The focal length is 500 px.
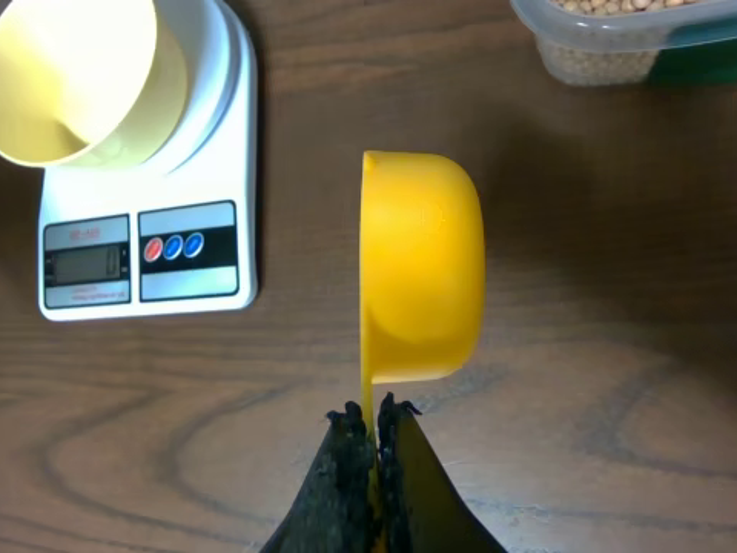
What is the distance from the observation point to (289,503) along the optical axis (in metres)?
0.265

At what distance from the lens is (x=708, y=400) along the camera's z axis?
0.225m

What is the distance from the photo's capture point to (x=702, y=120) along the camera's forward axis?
249 millimetres

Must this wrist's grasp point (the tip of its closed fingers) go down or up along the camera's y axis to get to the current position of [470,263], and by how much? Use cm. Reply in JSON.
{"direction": "up", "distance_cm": 3.7}

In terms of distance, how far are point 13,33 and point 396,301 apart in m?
0.303

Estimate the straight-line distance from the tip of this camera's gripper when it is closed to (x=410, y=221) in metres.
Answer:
0.051

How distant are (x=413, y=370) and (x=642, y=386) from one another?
170 mm

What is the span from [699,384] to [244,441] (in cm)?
22.9

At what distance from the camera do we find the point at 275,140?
0.311 metres

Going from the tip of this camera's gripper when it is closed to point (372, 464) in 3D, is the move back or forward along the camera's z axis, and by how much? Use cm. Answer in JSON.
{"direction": "back", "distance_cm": 1.7}

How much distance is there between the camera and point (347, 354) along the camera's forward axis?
0.272 metres

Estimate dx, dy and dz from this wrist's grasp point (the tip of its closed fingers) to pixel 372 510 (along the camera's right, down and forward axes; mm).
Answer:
(3, -3, -28)

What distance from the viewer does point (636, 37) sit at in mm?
197

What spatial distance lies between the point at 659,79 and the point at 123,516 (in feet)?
1.241

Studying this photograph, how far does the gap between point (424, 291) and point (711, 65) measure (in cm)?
22.1

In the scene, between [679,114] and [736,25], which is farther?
[679,114]

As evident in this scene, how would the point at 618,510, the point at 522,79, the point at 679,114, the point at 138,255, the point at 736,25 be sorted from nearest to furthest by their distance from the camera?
1. the point at 736,25
2. the point at 618,510
3. the point at 679,114
4. the point at 522,79
5. the point at 138,255

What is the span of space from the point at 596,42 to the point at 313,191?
6.42 inches

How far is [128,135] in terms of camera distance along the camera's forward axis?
0.252 metres

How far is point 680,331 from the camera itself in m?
0.233

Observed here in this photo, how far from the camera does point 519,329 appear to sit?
25.2 cm

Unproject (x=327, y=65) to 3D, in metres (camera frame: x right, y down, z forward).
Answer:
(-0.026, -0.133, 0.312)

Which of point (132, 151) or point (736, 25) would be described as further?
point (132, 151)

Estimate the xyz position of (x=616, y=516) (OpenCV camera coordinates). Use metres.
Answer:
(0.112, 0.109, 0.226)

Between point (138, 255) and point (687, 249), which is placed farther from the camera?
point (138, 255)

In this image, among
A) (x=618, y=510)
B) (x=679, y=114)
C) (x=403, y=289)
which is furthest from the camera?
(x=679, y=114)

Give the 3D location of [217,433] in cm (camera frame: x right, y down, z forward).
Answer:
(-8.6, 9.0, 28.3)
